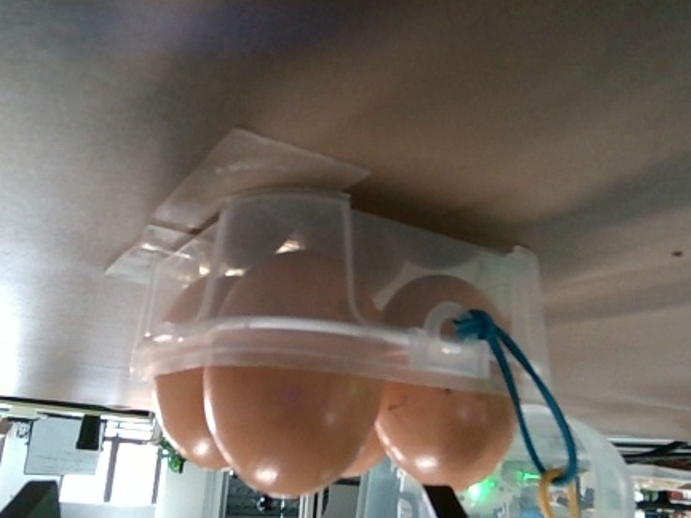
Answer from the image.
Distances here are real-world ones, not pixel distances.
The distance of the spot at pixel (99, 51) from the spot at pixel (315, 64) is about 3.3 cm.
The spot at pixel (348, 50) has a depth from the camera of 9.1 cm.
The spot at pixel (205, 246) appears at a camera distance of 15.9 cm.
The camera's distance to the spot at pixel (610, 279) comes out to 18.8 cm.
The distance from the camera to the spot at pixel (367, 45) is 8.9 cm.
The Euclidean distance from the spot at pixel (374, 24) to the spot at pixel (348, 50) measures 0.7 cm.
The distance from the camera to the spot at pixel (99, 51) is 9.2 cm.
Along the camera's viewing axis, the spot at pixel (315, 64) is 9.4 cm out.
